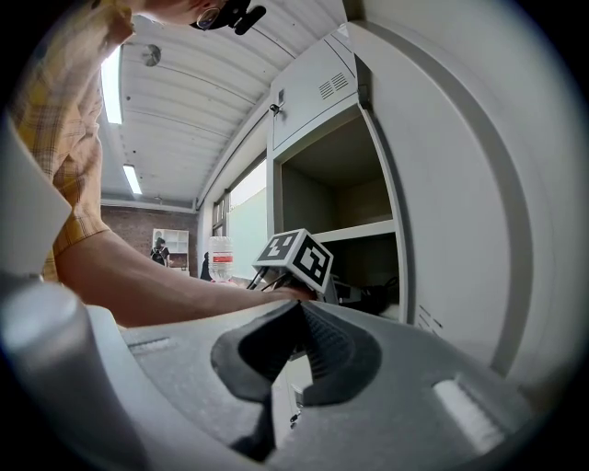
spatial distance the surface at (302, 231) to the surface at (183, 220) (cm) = 496
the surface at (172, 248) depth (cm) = 335
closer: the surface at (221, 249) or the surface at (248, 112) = surface at (221, 249)
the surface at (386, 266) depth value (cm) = 49
